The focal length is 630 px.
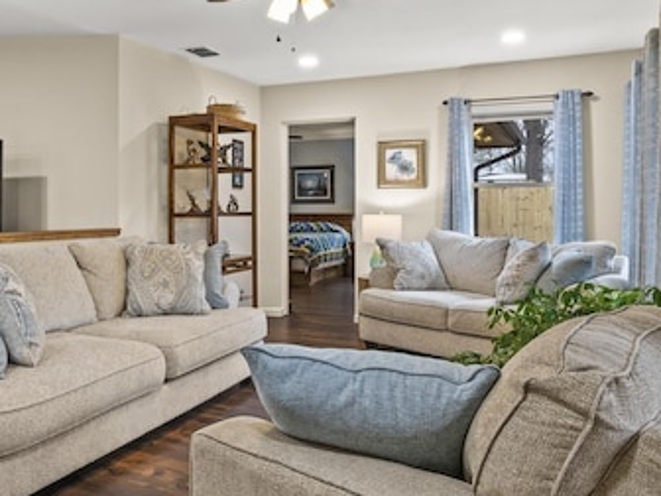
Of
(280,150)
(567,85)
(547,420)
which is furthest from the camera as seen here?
(280,150)

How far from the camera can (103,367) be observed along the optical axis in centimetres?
276

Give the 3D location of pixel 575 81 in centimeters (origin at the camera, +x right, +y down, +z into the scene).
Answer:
(212, -148, 590)

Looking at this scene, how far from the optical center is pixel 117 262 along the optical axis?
392 cm

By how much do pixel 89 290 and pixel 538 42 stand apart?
4011 mm

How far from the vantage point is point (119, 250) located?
400 cm

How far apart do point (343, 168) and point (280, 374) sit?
1082cm

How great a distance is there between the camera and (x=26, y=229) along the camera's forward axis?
479 centimetres

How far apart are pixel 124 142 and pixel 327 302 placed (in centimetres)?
384

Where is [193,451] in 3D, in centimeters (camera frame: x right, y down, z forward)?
(-32, 47, 145)

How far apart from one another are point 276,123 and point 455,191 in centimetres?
212

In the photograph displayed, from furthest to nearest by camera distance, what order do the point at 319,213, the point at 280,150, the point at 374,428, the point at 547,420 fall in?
the point at 319,213 > the point at 280,150 > the point at 374,428 > the point at 547,420

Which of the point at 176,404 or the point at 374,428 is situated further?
the point at 176,404

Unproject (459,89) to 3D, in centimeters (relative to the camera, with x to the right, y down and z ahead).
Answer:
(121, -153, 626)

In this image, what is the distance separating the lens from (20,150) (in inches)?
186

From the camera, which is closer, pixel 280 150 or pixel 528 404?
pixel 528 404

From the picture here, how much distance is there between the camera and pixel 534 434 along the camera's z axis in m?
1.17

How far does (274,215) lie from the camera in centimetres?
696

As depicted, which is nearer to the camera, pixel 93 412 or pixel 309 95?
pixel 93 412

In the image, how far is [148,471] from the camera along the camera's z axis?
2843 millimetres

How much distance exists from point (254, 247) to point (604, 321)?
4725 millimetres

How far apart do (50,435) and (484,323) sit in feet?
10.1

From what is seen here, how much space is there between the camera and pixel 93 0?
3817 millimetres
